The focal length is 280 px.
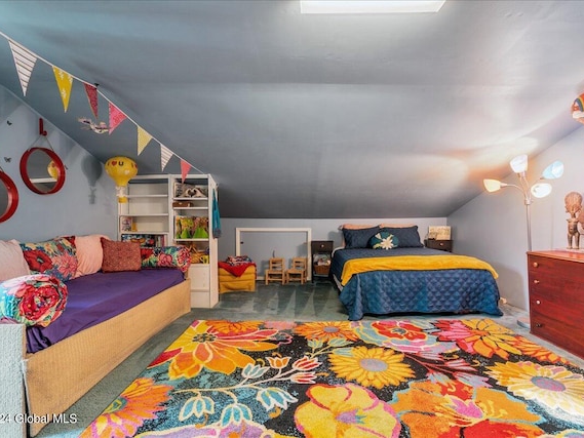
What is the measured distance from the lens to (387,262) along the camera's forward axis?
113 inches

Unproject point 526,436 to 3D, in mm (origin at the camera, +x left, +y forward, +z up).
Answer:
(-1094, 1249, -1015)

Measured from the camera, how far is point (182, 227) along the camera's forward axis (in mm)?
3576

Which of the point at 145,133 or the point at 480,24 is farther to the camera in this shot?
the point at 145,133

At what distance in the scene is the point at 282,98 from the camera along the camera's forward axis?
2203 millimetres

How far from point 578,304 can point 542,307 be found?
327 mm

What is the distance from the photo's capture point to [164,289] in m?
2.72

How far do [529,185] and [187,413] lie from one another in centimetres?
386

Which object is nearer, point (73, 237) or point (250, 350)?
point (250, 350)

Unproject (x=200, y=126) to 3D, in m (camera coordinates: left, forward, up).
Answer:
(0.83, 2.57, 0.85)

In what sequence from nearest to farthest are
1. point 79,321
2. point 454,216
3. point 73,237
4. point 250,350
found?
point 79,321 → point 250,350 → point 73,237 → point 454,216

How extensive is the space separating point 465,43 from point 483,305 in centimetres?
255

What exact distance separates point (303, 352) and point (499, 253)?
9.78 feet

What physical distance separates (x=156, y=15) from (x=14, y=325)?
1.67 m

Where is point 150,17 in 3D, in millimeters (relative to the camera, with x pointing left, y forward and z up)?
(725, 1450, 1035)

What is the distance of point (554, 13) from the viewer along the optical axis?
1392mm

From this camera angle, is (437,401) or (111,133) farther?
(111,133)

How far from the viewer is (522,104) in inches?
85.7

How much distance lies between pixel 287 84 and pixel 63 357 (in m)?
2.19

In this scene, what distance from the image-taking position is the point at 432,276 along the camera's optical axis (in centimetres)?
288

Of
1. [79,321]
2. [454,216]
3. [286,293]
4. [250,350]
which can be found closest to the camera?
[79,321]

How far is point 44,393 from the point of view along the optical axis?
145 centimetres

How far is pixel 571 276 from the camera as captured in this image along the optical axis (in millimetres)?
2004
